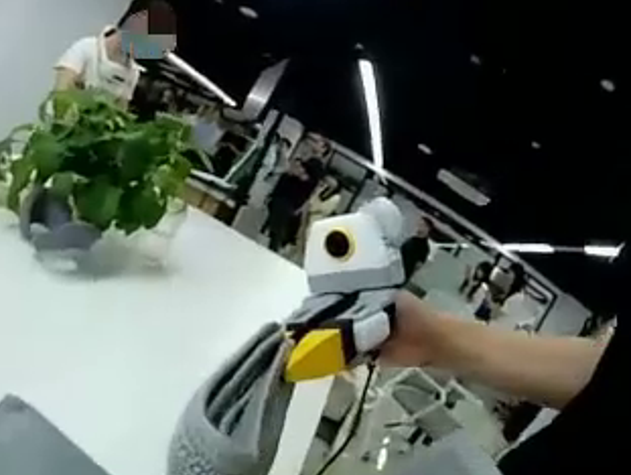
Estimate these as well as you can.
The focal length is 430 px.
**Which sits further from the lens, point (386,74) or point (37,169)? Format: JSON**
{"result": "point (386,74)"}

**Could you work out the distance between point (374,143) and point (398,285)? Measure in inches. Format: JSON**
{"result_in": 217.2}

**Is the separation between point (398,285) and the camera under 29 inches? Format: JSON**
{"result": true}

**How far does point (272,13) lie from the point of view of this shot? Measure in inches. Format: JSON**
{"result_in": 157.2}

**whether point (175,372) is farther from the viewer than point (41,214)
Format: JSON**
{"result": false}

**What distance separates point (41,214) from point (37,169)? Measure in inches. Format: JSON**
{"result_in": 3.2}

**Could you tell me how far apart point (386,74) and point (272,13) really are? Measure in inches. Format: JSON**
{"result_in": 51.7}

